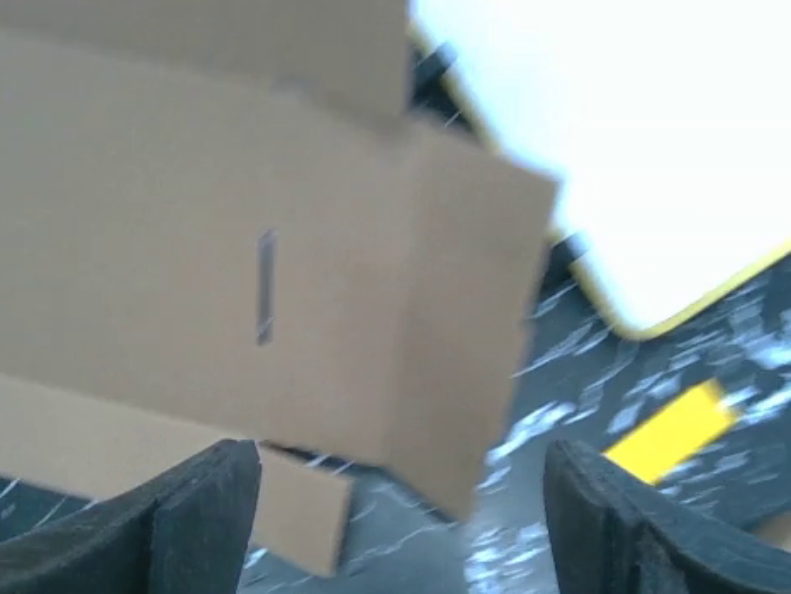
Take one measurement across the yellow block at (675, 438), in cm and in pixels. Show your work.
Physical size ≈ 3.0 cm
Edges: (657, 414), (690, 457)
Size in the image = √((690 − 657)² + (457 − 414)²) = 54 px
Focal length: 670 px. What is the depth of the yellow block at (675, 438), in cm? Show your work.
Depth = focal length × physical size ÷ size in the image = 670 × 3.0 ÷ 54 = 37.2 cm
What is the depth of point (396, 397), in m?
0.331
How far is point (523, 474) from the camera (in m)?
0.382
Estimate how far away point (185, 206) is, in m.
0.292
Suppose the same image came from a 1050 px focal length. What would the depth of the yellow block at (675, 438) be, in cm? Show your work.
Depth = focal length × physical size ÷ size in the image = 1050 × 3.0 ÷ 54 = 58.3 cm
